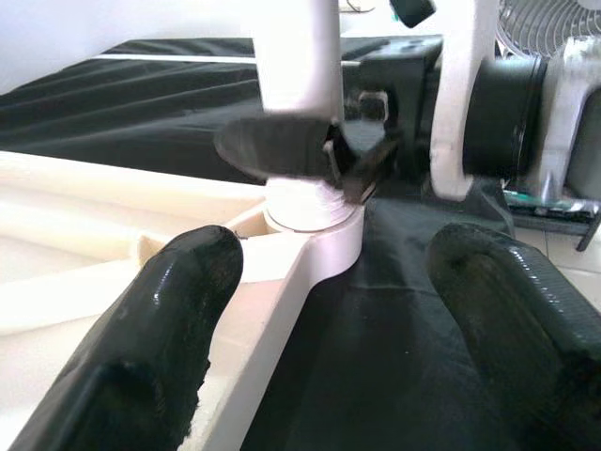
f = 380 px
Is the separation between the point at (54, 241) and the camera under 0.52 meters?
Yep.

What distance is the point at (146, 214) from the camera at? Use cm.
It's 24.0 centimeters away.

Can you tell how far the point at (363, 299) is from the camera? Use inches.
8.1 inches.

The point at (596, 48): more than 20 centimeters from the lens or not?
Nope.

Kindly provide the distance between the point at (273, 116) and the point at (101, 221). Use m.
That's roughly 0.140 meters.

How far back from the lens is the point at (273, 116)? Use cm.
The point at (273, 116) sits about 15.5 centimeters away.

